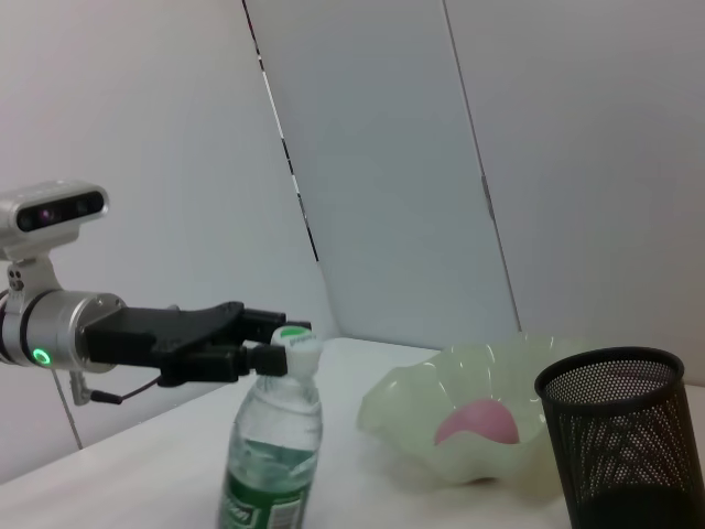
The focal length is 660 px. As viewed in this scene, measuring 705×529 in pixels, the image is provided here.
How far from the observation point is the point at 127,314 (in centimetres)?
47.6

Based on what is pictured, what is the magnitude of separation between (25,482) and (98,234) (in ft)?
1.03

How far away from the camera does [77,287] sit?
0.87 metres

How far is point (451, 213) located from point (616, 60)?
26.2 centimetres

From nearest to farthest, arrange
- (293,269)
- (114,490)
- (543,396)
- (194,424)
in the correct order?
(543,396) → (114,490) → (194,424) → (293,269)

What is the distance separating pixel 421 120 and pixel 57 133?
1.534ft

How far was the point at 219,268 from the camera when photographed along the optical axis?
97.3cm

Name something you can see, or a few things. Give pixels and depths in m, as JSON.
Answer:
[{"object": "bottle", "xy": [270, 457], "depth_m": 0.434}, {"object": "plate", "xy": [409, 413], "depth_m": 0.607}]

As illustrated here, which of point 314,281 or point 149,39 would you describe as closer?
point 149,39

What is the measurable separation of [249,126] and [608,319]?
1.980 ft

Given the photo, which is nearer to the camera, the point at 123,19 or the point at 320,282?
the point at 123,19

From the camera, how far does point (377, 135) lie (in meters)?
0.83

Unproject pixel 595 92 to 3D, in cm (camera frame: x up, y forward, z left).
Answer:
(14.7, 56.9, -19.9)

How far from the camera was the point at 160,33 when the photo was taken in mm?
930

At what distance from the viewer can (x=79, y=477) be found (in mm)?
753

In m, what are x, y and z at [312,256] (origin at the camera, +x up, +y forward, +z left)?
(0.016, 1.051, 0.075)

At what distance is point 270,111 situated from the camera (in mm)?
1017

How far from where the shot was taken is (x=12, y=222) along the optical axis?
1.448ft
